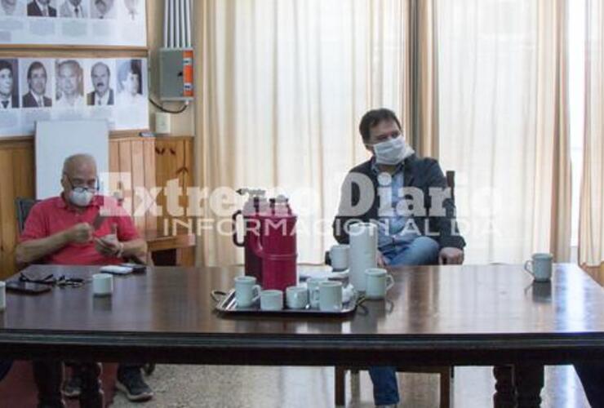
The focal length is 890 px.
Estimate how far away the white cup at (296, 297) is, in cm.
233.4
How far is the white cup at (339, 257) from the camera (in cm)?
275.2
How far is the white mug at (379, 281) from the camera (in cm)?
245.5
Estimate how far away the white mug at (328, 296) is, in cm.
229.9
